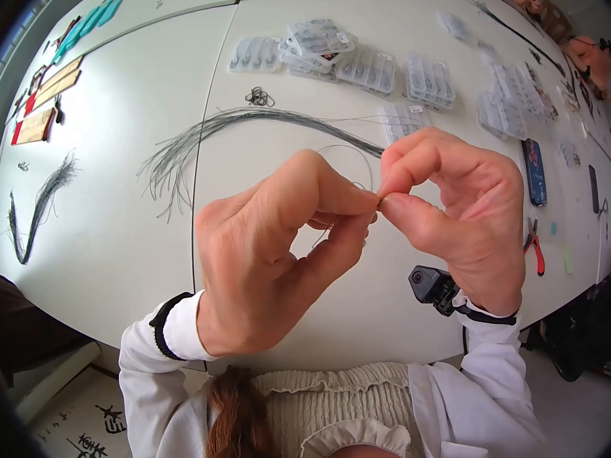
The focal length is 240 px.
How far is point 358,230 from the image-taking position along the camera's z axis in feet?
0.322

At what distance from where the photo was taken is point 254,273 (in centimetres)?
7.6

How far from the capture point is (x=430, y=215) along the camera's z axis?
8.5cm

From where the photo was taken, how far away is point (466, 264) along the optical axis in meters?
0.086

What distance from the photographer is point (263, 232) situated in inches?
2.87

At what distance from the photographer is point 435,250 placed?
0.087m

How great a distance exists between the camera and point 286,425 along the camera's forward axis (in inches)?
5.89

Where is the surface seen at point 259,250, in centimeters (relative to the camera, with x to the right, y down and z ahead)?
(-1.4, 0.7, 7.3)

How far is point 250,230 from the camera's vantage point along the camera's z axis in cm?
7.3

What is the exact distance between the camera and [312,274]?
0.099 metres
